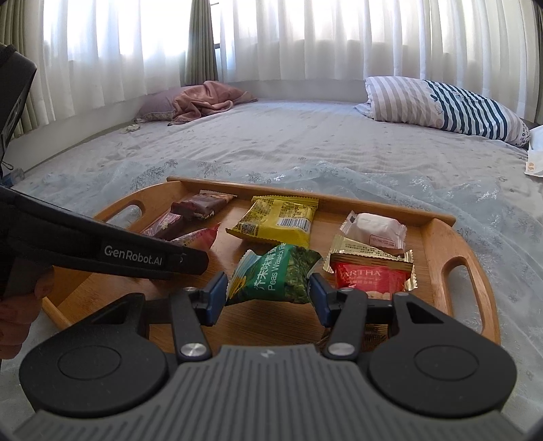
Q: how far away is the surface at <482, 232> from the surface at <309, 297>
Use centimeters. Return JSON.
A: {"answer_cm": 23.8}
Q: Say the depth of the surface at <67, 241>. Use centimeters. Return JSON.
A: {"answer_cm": 6.6}
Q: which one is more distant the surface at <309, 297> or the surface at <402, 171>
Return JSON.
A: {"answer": "surface at <402, 171>"}
